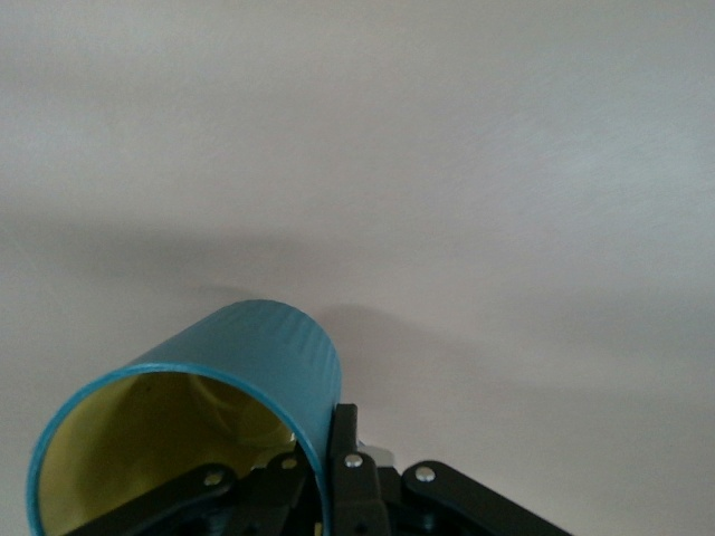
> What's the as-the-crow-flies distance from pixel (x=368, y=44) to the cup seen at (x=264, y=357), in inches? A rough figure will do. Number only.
7
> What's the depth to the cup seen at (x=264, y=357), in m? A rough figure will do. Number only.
0.13
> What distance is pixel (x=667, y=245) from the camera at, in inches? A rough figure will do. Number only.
9
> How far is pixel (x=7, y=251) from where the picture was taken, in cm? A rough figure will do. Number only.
28
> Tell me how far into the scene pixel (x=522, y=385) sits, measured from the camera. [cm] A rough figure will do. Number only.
26
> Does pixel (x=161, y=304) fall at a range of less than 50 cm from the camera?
Yes
